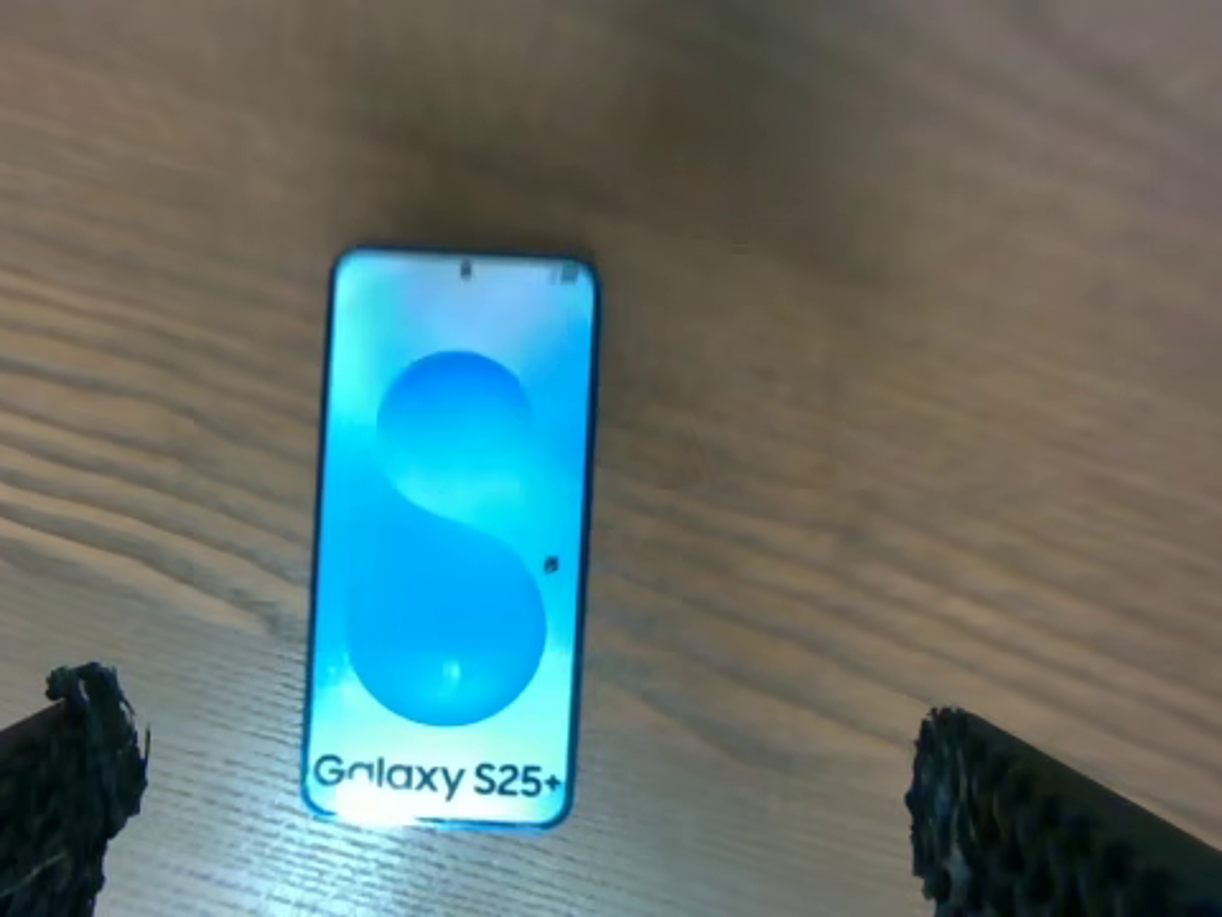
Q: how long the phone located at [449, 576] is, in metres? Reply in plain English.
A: The estimate for the length of the phone located at [449, 576] is 0.157m.
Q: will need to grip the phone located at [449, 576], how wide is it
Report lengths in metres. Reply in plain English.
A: The width across the phone located at [449, 576] works out to 0.074m.
